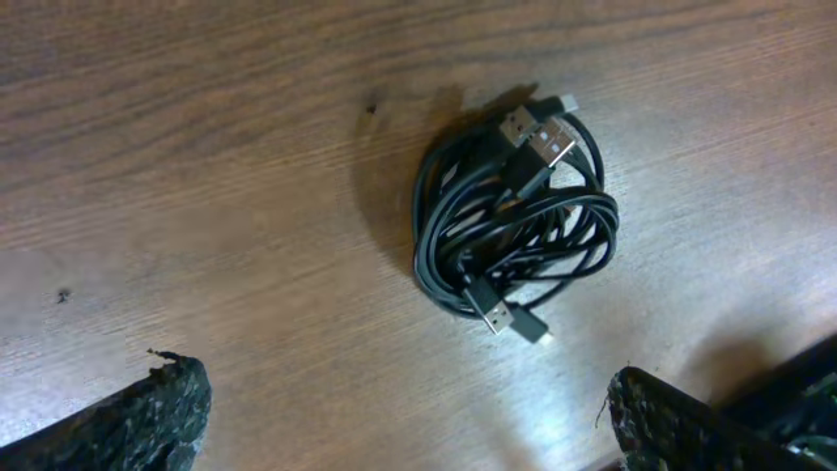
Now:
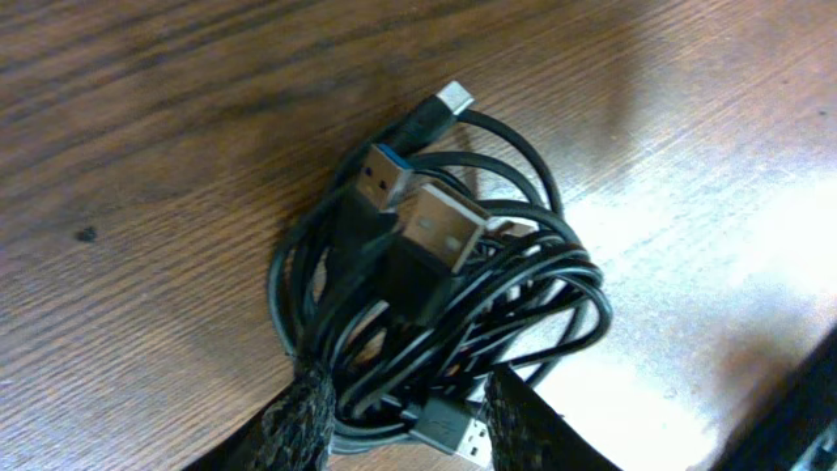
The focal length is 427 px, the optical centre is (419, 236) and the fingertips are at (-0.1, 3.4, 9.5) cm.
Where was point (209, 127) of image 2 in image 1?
[445, 65]
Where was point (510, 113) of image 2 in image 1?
[608, 97]
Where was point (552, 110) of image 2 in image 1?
[635, 102]
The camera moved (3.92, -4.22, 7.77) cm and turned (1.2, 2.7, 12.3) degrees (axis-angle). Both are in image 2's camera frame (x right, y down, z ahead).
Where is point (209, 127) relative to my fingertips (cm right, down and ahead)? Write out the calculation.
Same point in image 1: (445, 65)
Lens distortion: small
With the camera's turn undone = (445, 65) rotated by (-1.2, -2.7, -12.3) degrees = (389, 76)
Parallax in x = 389 − 209 = 180 px
Pixels from centre = 389 − 419 = -30 px
Depth = (focal length × move right − pixels from centre × move ahead) ÷ parallax = (427 × 3.92 − (-30) × 7.77) ÷ 180 = (1673.84 − (-233.1)) ÷ 180 = 1906.94 ÷ 180 = 10.6 cm
Right of the camera = (x − centre x) × depth ÷ focal length = (209 − 419) × 10.6 ÷ 427 = -5.2 cm
Down from the camera = (y − centre y) × depth ÷ focal length = (127 − 236) × 10.6 ÷ 427 = -2.7 cm
From the fingertips = (right, down, depth) − fingertips = (-5.2, -2.7, 10.6) − (-0.1, 3.4, 9.5) = (-5.1, -6.1, 1.1) cm
Between the fingers? no
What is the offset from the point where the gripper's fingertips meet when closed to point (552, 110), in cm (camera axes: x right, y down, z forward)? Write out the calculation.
Same point in image 1: (635, 102)
Lens distortion: small, but there's too little parallax to triangulate reliably
Estimated depth ≈ 15.1 cm
Right of the camera = (x − centre x) × depth ÷ focal length = (552 − 419) × 15.1 ÷ 427 = 4.7 cm
Down from the camera = (y − centre y) × depth ÷ focal length = (110 − 236) × 15.1 ÷ 427 = -4.5 cm
From the fingertips = (right, down, depth) − fingertips = (4.7, -4.5, 15.1) − (-0.1, 3.4, 9.5) = (4.8, -7.9, 5.6) cm
Between the fingers? no
